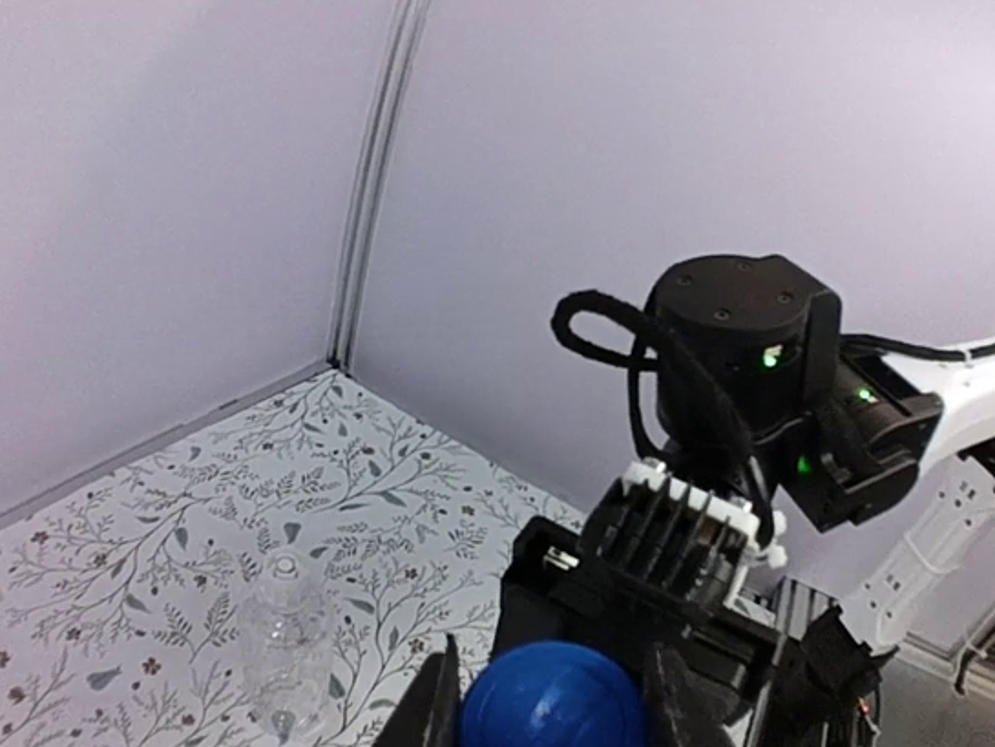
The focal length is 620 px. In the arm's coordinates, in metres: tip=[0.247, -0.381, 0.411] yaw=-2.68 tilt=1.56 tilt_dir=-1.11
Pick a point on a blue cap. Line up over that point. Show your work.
Blue cap: at (550, 724)
Going straight down, the gripper lands at: (549, 675)
Error right in the picture ≈ -0.002 m
Error up in the picture ≈ -0.013 m
Picture right, in the arm's axes = (cos(yaw), sin(yaw)) = (cos(-2.68), sin(-2.68)) = (-0.895, -0.445)
Picture up, in the arm's axes = (-sin(yaw), cos(yaw)) = (0.445, -0.895)
Move = error right * picture right + error up * picture up = -0.002 * (-0.895, -0.445) + (-0.013) * (0.445, -0.895) = (-0.004, 0.013) m
Goal = tip + move = (0.247, -0.381) + (-0.004, 0.013) = (0.243, -0.368) m
Distance to move = sqrt((-0.004)^2 + 0.013^2) = 0.014 m
Lined up before moving (within 0.02 m)? 0.014 < 0.02, so yes
